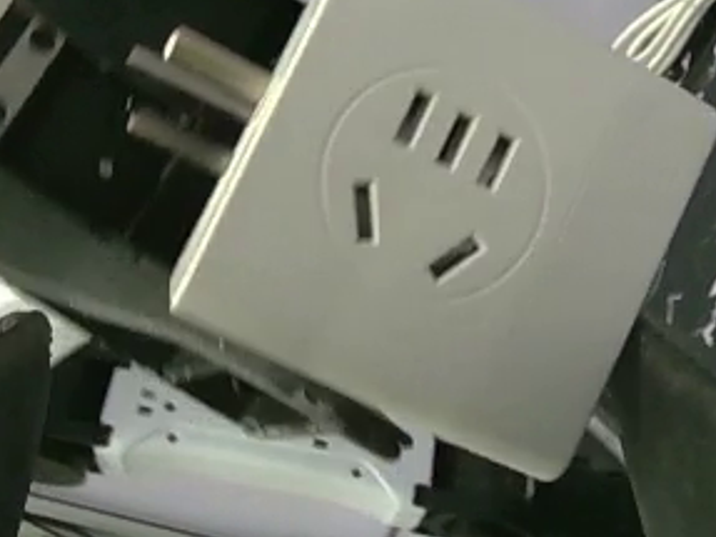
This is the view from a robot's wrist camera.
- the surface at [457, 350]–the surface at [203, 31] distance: 11.6 centimeters
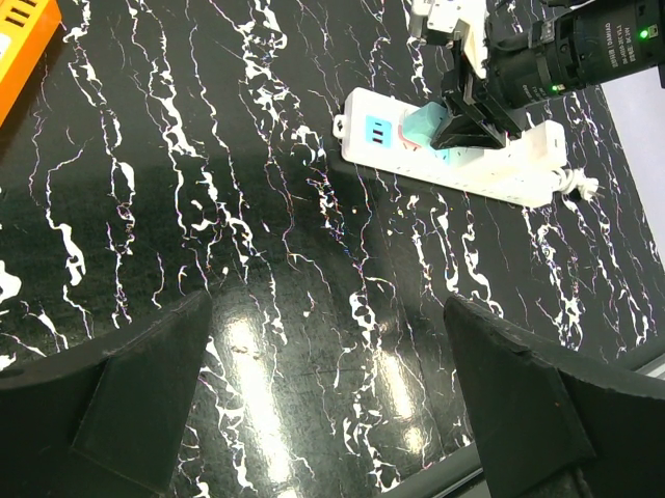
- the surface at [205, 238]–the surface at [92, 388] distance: 31.7 centimeters
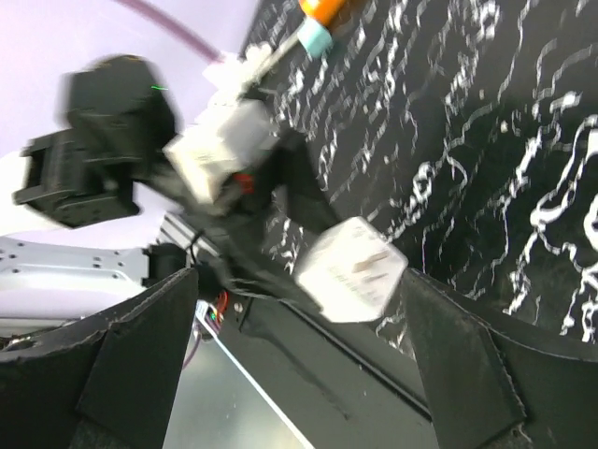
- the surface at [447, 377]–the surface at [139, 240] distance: 86.7 centimeters
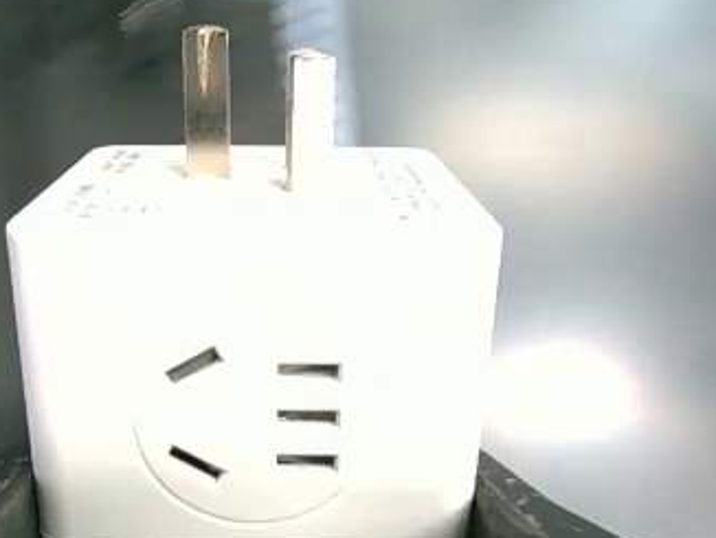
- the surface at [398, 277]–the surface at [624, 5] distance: 46.1 centimeters
